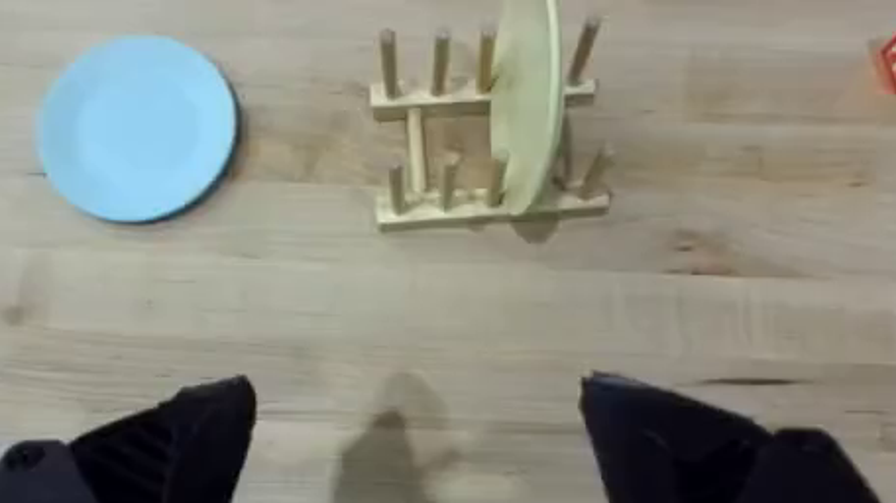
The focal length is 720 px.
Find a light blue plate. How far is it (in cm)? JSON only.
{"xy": [136, 118], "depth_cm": 41.7}
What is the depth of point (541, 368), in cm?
38.8
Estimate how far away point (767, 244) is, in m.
0.396
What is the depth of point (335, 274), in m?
0.401
